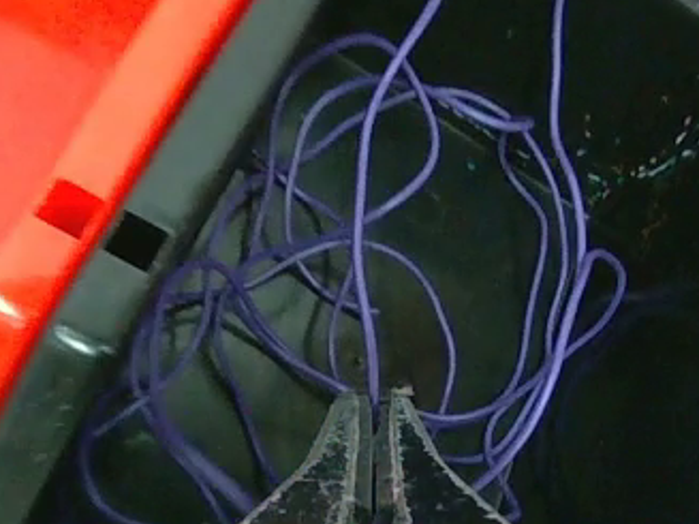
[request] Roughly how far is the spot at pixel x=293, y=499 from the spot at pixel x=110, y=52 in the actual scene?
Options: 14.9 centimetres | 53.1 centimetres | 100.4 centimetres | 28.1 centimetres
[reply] 14.9 centimetres
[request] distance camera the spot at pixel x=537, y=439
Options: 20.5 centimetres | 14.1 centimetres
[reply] 20.5 centimetres
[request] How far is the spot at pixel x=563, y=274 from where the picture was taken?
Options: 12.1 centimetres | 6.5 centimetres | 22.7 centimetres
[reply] 22.7 centimetres
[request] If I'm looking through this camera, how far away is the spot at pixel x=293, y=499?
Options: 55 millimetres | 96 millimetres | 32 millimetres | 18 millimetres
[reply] 96 millimetres
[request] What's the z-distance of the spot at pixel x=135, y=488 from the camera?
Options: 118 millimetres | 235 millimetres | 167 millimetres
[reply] 167 millimetres
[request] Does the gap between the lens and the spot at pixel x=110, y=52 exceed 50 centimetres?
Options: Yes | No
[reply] No
